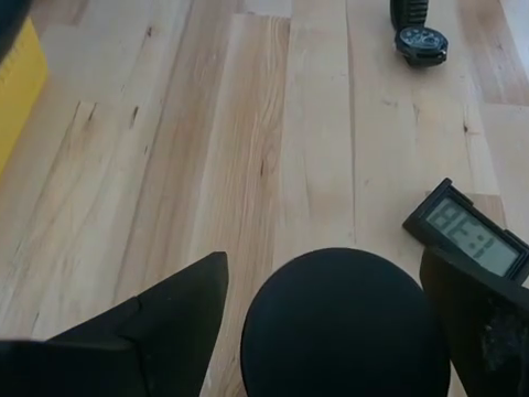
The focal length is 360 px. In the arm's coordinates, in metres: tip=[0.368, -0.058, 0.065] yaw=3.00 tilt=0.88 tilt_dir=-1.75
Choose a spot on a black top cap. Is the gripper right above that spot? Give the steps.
Black top cap: pixel (344, 324)
Going straight down, the gripper lands at: (329, 264)
Gap right in the image ≈ 0.000 m
Gap up in the image ≈ -0.022 m
Image right, in the arm's axes = (cos(yaw), sin(yaw)) = (cos(3.00), sin(3.00)) = (-0.990, 0.141)
Image up, in the arm's axes = (-sin(yaw), cos(yaw)) = (-0.141, -0.990)
Move = gap right × image right + gap up × image up = 0.000 × (-0.990, 0.141) + (-0.022) × (-0.141, -0.990) = (0.003, 0.022) m
Target = tip + move = (0.368, -0.058) + (0.003, 0.022) = (0.371, -0.036) m
Distance to move = √(0.003² + 0.022²) = 0.022 m
Lined up (within 0.02 m)? 0.022 ≥ 0.02, so no
